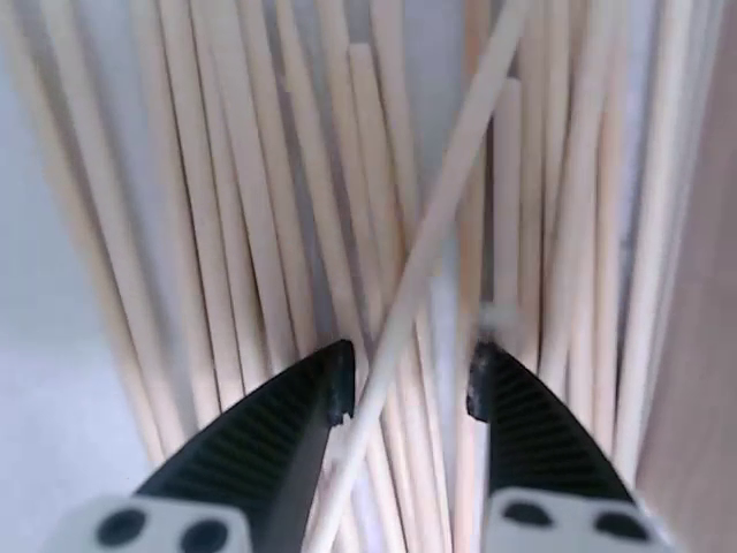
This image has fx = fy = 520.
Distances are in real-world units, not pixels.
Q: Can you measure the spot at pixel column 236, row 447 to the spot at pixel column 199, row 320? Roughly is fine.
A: 4cm
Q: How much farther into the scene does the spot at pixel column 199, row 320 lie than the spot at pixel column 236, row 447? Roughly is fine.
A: 3cm
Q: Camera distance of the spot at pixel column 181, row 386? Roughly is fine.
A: 13cm
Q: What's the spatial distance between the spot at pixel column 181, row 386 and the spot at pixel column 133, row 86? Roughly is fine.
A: 7cm
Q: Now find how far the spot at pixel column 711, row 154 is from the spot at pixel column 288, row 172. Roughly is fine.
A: 10cm
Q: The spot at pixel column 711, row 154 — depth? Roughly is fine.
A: 12cm
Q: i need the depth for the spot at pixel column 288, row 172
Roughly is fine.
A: 11cm
